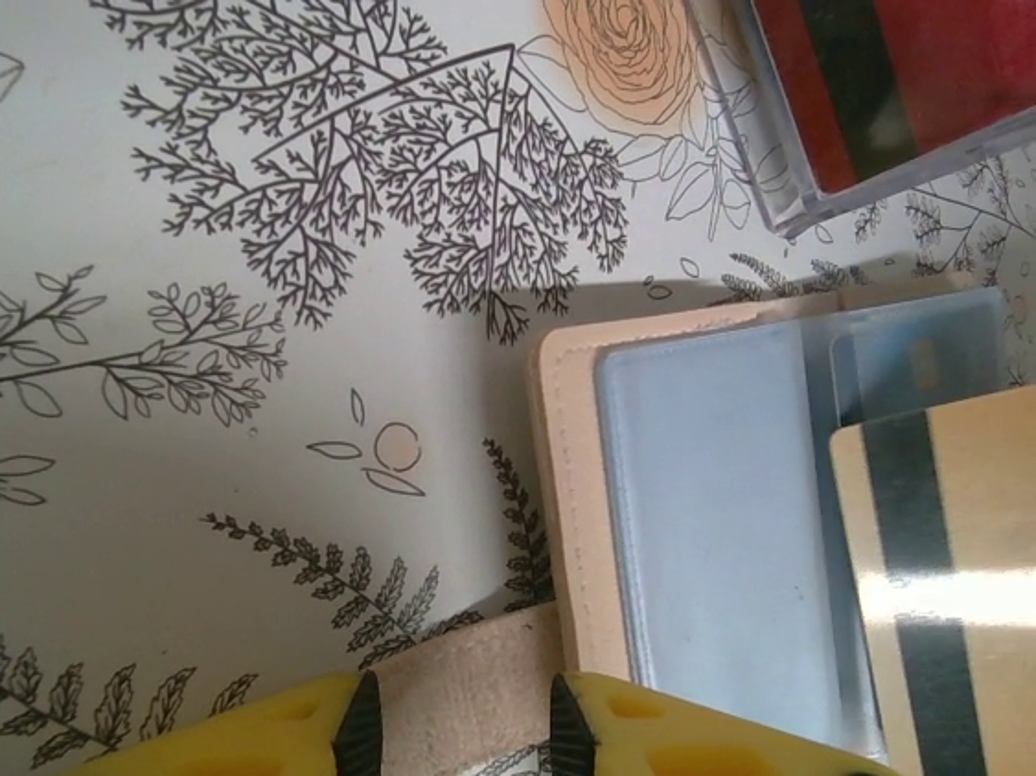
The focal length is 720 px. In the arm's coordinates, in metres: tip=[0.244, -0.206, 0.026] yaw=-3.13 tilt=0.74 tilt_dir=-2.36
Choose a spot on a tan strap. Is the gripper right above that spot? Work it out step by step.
Tan strap: pixel (466, 683)
Spot straight below the gripper: (414, 679)
Error right in the picture ≈ 0.009 m
Error up in the picture ≈ -0.002 m
Picture right, in the arm's axes = (cos(yaw), sin(yaw)) = (cos(-3.13), sin(-3.13)) = (-1.000, -0.012)
Picture up, in the arm's axes = (-sin(yaw), cos(yaw)) = (0.012, -1.000)
Move = error right × picture right + error up × picture up = 0.009 × (-1.000, -0.012) + (-0.002) × (0.012, -1.000) = (-0.009, 0.002) m
Goal = tip + move = (0.244, -0.206) + (-0.009, 0.002) = (0.235, -0.204) m
Distance to move = √((-0.009)² + 0.002²) = 0.009 m
Lined up (within 0.02 m)? 0.009 < 0.02, so yes
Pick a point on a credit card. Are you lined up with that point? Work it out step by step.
Credit card: pixel (954, 609)
Spot straight below the gripper: (414, 679)
Error right in the picture ≈ 0.113 m
Error up in the picture ≈ 0.001 m
Picture right, in the arm's axes = (cos(yaw), sin(yaw)) = (cos(-3.13), sin(-3.13)) = (-1.000, -0.012)
Picture up, in the arm's axes = (-sin(yaw), cos(yaw)) = (0.012, -1.000)
Move = error right × picture right + error up × picture up = 0.113 × (-1.000, -0.012) + 0.001 × (0.012, -1.000) = (-0.113, -0.002) m
Goal = tip + move = (0.244, -0.206) + (-0.113, -0.002) = (0.131, -0.208) m
Distance to move = √((-0.113)² + (-0.002)²) = 0.113 m
Lined up (within 0.02 m)? 0.113 ≥ 0.02, so no
